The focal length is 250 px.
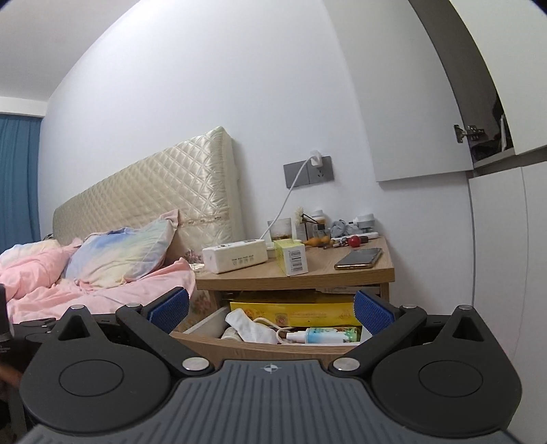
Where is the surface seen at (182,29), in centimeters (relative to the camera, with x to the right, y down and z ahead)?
(-48.7, -109.1, 101.9)

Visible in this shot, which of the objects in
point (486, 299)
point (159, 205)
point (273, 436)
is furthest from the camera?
point (159, 205)

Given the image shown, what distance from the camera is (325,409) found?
0.042 m

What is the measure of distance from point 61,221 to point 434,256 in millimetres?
2253

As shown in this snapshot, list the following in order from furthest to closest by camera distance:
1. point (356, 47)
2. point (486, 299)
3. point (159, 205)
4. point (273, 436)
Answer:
point (159, 205), point (356, 47), point (486, 299), point (273, 436)

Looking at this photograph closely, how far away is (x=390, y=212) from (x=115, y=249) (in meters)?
0.985

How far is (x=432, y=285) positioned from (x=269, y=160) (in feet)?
2.426

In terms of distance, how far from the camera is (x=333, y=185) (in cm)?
84.6

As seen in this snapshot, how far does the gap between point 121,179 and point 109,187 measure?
12.1 cm

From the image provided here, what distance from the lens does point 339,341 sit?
0.394 meters

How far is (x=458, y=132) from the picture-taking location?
621 mm

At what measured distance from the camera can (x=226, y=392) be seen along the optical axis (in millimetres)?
48

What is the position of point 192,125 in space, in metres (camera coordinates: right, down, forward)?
(-0.353, -0.458, 1.035)

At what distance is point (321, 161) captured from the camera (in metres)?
0.811

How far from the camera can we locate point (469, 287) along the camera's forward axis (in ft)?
2.227

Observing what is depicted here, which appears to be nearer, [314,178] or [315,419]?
[315,419]

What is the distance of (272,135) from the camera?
0.908m

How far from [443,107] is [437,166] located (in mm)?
211

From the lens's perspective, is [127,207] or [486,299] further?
[127,207]

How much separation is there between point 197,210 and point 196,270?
0.787ft

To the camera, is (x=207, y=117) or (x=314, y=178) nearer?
(x=314, y=178)

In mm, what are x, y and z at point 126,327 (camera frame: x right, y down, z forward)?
(-49, 33, 72)

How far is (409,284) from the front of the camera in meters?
0.774
